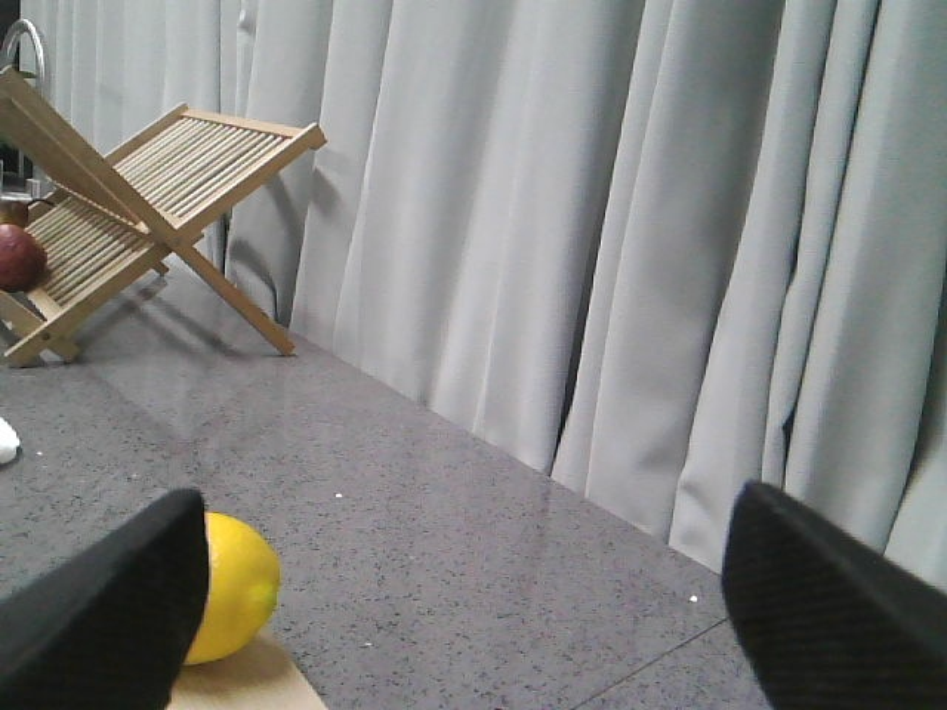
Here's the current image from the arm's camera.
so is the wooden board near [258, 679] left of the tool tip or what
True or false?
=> True.
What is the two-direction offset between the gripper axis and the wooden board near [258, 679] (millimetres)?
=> Shift 98 millimetres to the left and 190 millimetres down.
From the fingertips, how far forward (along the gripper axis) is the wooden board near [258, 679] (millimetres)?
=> Something like 159 millimetres.
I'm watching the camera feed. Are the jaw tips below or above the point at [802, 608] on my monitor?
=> In the picture, the jaw tips are above the point at [802, 608].
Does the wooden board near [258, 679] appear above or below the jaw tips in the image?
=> In the image, the wooden board near [258, 679] is below the jaw tips.
